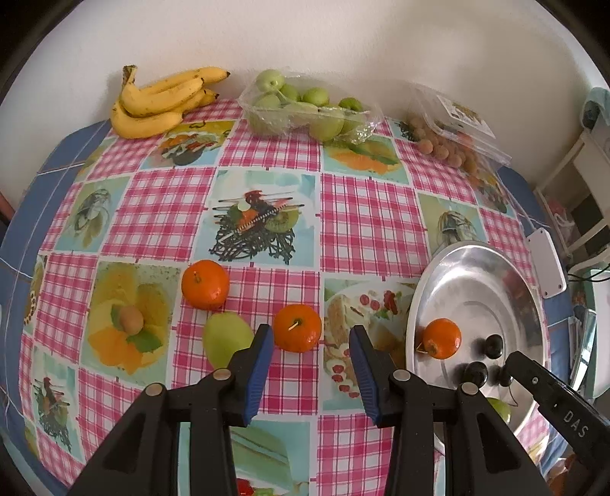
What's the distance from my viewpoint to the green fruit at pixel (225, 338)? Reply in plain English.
The green fruit at pixel (225, 338) lies at roughly 0.143 metres from the camera.
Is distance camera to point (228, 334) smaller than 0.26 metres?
Yes.
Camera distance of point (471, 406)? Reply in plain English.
The camera depth at point (471, 406) is 0.053 metres.
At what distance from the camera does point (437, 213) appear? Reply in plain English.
Judging by eye, point (437, 213) is 0.256 metres from the camera.
